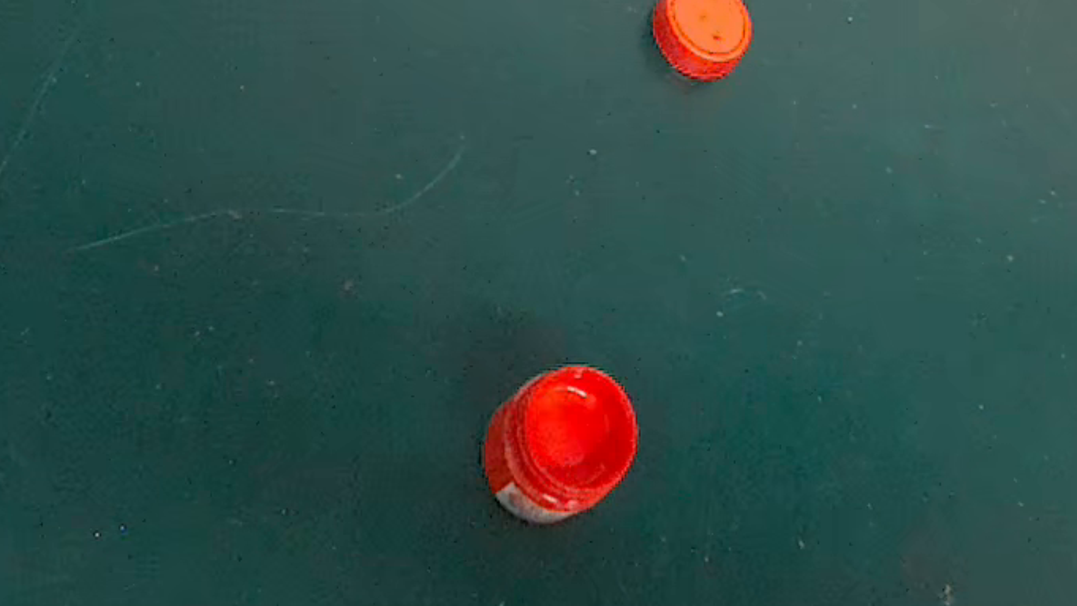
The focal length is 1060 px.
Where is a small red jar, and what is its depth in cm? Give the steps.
Location: (557, 443)
Edge pixels: (499, 498), (624, 389)
Size in pixels = √((624 - 499)² + (498 - 389)²) = 166 px
Actual size ≈ 4.0 cm
Depth = focal length · actual size / size in pixels = 1060 · 4.0 / 166 = 25.5 cm
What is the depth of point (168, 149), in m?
0.279
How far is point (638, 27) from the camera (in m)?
0.360
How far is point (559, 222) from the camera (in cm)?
31.8
